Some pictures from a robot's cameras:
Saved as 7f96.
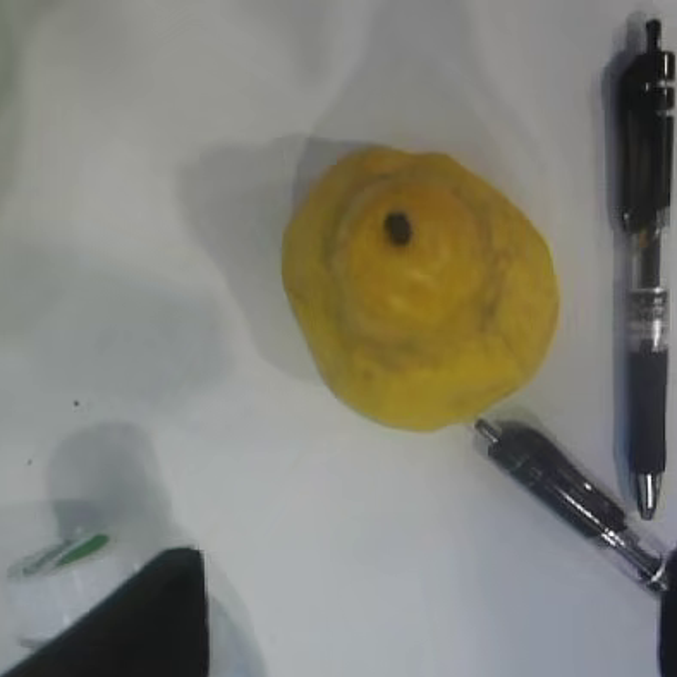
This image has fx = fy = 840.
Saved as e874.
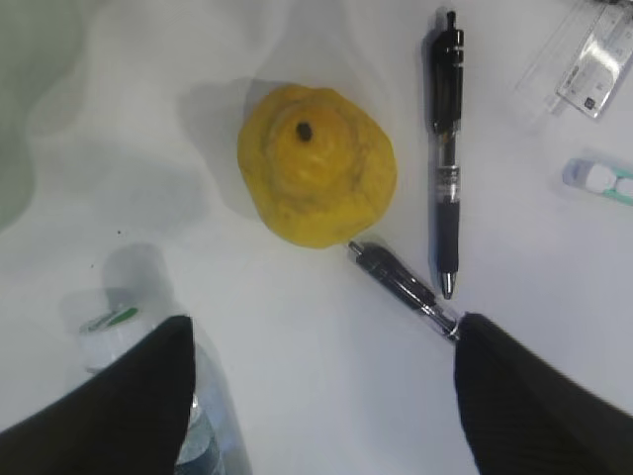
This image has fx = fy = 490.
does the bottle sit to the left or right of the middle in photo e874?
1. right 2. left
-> 2
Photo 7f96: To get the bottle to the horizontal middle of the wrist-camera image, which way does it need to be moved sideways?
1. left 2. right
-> 2
